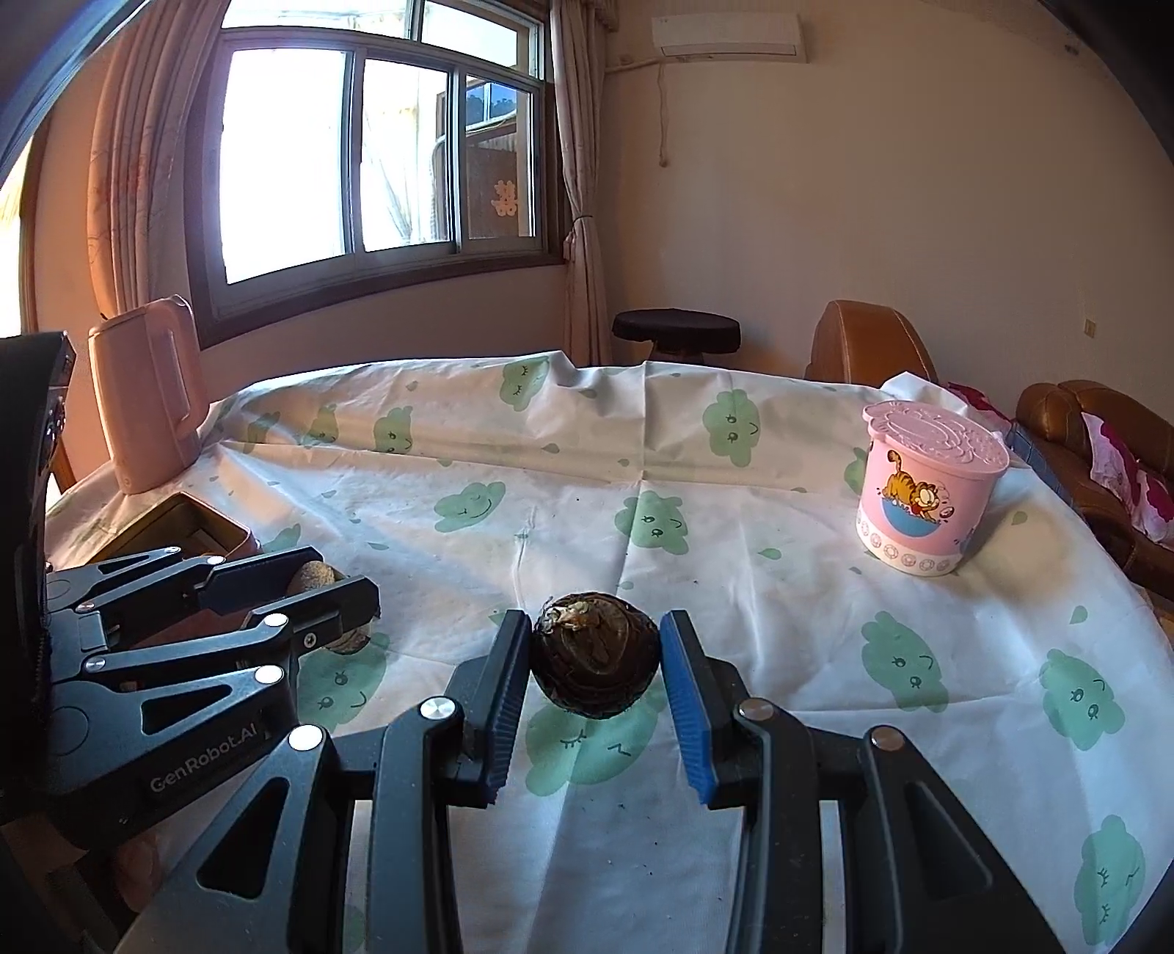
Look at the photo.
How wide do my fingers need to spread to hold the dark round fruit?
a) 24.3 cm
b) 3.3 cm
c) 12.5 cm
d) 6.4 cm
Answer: b
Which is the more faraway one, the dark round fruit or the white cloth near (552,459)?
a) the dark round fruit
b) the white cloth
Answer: b
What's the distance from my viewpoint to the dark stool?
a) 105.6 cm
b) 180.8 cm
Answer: b
